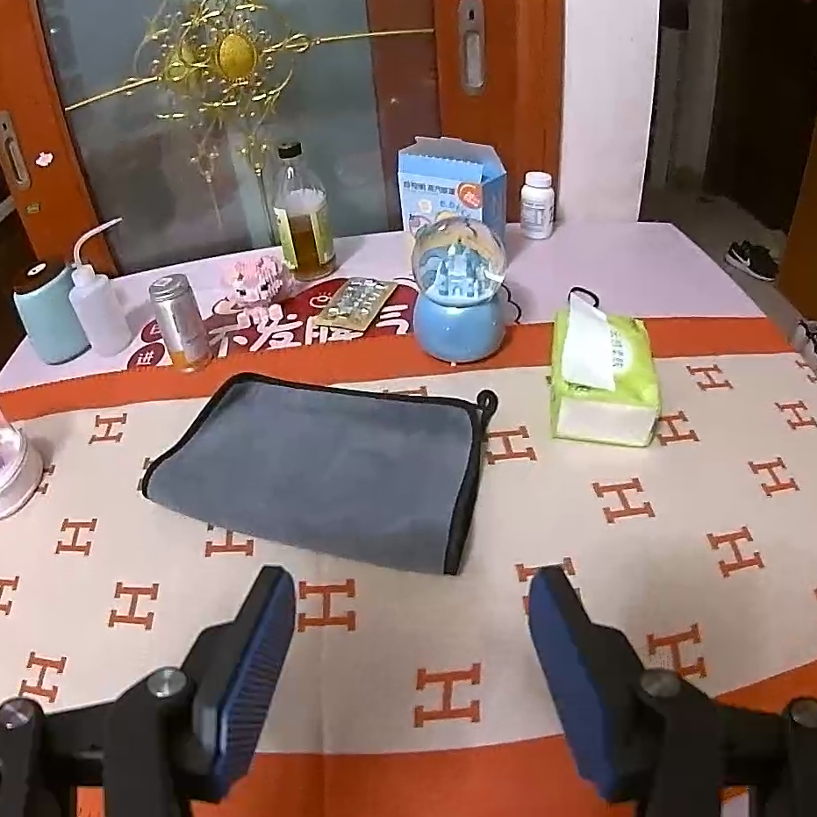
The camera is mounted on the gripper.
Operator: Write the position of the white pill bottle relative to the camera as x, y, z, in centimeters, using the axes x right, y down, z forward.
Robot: (19.0, -35.9, 73.1)
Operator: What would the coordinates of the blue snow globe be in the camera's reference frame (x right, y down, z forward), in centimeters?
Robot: (5.0, -18.0, 52.4)
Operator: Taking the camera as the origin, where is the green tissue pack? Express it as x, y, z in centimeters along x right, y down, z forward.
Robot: (17.4, -3.4, 45.7)
